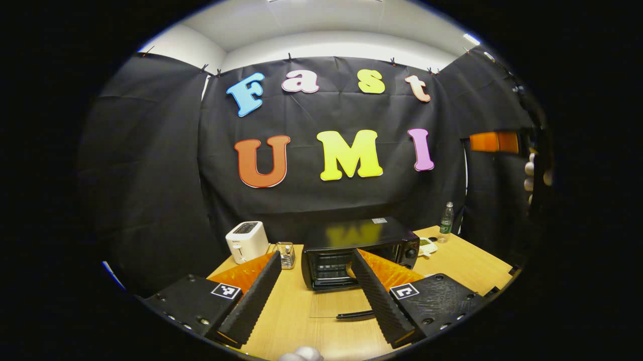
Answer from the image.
Pixel (247, 257) sits 19.3 inches from the camera.
Pixel (342, 114) appears at a camera distance of 30.4 inches.
Pixel (381, 106) appears at a camera distance of 30.6 inches.
Between pixel (206, 230) and pixel (365, 232), the lens is nearest to pixel (365, 232).
Relative to the camera, pixel (248, 109) sits at a depth of 29.4 inches.
